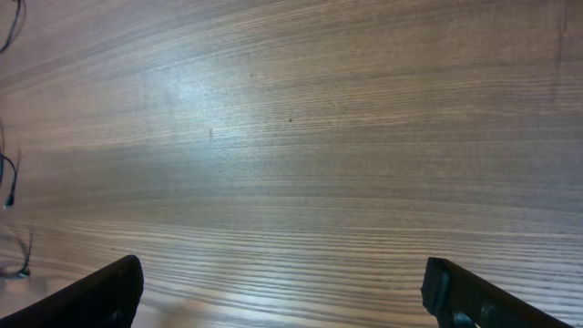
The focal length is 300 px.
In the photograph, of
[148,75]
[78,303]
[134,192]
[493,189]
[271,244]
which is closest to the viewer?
[78,303]

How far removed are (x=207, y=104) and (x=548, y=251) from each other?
416 millimetres

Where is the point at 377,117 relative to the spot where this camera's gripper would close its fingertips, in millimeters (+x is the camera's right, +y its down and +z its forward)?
(99, -86, 233)

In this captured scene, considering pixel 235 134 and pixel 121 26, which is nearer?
pixel 235 134

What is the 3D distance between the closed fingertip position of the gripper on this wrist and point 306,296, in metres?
0.320

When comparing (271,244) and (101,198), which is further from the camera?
(101,198)

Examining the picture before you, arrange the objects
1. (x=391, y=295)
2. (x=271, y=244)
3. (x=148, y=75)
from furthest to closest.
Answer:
(x=148, y=75), (x=271, y=244), (x=391, y=295)

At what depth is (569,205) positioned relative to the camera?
284 millimetres

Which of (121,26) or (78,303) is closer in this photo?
(78,303)

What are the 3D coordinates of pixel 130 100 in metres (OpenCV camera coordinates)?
(-0.231, -0.092, 0.430)

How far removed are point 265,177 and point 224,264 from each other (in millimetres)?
144

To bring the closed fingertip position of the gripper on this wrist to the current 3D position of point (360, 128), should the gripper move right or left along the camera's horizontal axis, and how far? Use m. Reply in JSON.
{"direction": "right", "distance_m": 0.082}

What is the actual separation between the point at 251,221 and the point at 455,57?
0.302m

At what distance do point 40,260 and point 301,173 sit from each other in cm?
53.0

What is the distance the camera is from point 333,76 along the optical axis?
337mm

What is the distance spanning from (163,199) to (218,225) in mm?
96

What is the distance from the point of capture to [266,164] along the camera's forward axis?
1.235 ft

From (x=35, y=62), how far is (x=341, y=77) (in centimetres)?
50.4

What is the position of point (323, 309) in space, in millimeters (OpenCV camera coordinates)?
(45, 187, 377)

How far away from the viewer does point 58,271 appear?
527 millimetres

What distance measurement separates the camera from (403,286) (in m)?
0.343

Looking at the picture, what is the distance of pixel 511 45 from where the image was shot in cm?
28.2

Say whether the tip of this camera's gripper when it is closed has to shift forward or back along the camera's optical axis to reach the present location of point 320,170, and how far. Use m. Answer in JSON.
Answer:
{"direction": "forward", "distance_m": 0.261}

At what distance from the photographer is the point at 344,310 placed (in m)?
0.369

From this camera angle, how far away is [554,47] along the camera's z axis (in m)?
0.273

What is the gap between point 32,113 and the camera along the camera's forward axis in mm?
498

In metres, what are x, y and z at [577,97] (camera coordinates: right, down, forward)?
(0.268, -0.061, 0.272)
